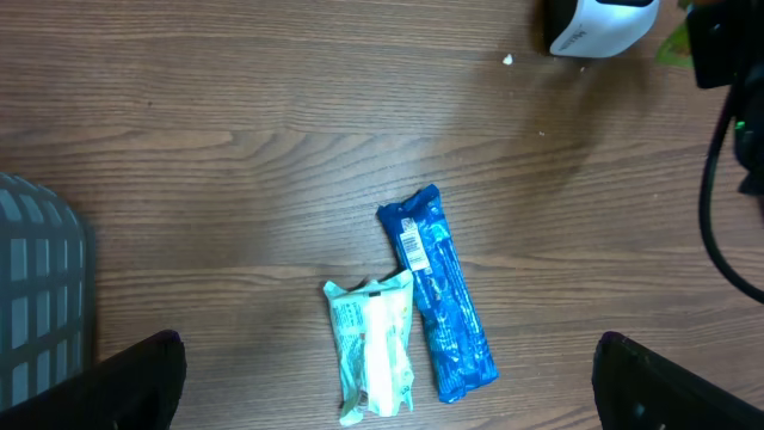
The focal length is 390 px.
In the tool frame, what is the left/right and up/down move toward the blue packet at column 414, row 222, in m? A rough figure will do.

right 0.03 m, down 0.09 m

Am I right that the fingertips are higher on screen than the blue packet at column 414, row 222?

no

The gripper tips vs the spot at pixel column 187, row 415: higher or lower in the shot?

higher

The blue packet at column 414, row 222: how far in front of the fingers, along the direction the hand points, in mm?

roughly 242 mm

